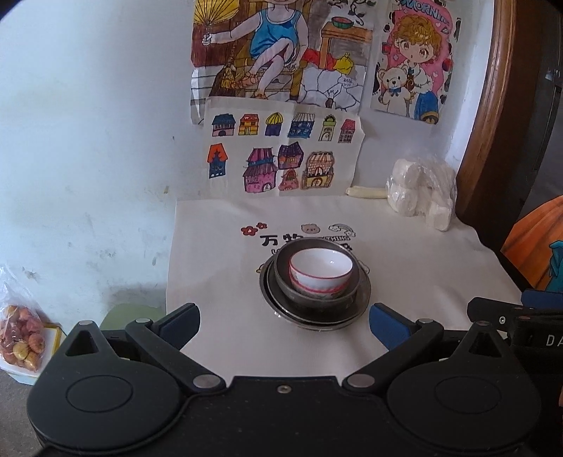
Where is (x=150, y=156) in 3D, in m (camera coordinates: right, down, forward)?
(-0.284, -0.183, 0.486)

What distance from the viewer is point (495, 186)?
60.1 cm

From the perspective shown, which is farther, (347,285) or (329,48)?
(329,48)

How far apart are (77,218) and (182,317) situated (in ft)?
2.034

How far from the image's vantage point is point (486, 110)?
50.0 centimetres

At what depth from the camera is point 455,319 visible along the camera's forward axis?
383 mm

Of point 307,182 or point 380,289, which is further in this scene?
point 307,182

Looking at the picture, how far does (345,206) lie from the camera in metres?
0.630

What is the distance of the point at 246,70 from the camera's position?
1.414 ft

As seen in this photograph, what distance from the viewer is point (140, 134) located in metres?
0.449

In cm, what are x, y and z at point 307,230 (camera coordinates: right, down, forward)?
(4.8, -2.6, 54.1)

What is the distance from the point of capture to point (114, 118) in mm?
408

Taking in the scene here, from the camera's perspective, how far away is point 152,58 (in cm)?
35.8

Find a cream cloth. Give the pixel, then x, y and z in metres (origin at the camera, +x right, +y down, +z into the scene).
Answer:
(218, 274), at (-0.107, 0.052, 0.415)

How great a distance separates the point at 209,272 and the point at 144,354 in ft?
1.162

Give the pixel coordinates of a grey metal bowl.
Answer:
(310, 299)

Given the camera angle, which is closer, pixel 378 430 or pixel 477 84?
pixel 378 430

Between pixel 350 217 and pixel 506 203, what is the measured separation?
0.583 metres

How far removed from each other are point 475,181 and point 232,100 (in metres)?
0.686

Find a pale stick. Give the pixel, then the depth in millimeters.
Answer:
(366, 191), 665 millimeters
